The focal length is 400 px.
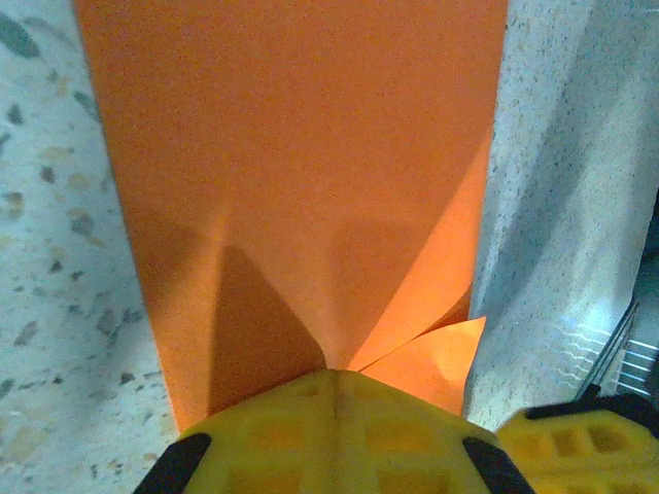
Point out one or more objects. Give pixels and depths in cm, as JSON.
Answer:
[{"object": "orange paper sheet", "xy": [299, 175], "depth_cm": 7.3}]

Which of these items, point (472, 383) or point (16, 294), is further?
point (472, 383)

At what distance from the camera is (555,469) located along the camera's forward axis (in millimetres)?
124

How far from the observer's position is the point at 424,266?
0.111 m

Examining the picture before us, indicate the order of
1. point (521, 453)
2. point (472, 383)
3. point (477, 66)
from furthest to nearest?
point (472, 383) → point (521, 453) → point (477, 66)

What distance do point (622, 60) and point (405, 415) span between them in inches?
9.98

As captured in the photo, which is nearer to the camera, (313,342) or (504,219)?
(313,342)

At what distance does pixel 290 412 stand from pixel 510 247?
124mm

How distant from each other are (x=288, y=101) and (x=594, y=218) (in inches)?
10.38

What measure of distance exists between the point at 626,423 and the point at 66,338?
157mm

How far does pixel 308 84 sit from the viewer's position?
0.071m

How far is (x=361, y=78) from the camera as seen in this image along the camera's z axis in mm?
79

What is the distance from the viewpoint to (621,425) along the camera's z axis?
0.128 meters

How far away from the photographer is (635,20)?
22.2 cm

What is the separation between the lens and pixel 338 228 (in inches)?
3.29

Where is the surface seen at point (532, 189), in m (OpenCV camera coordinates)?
(0.085, -0.024, 0.166)

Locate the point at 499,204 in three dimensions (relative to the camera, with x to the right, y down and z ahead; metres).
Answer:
(0.062, -0.015, 0.144)

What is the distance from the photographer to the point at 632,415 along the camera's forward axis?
0.130 m
